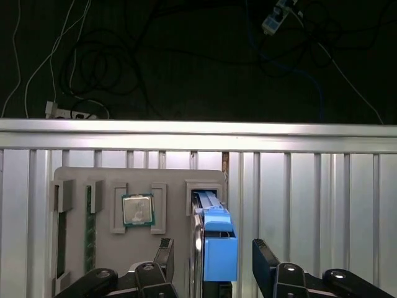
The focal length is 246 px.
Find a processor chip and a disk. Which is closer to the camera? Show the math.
Processor chip: pixel (137, 209), depth ≈ 28.5 cm
Disk: pixel (215, 235), depth ≈ 15.1 cm
Depths: 15.1 < 28.5
Closer to the camera: disk
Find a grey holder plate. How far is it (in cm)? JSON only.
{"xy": [171, 180], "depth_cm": 29.9}
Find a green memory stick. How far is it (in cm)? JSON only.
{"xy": [90, 230], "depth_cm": 27.9}
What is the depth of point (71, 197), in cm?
28.8
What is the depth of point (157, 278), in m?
0.099
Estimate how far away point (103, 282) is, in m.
0.095
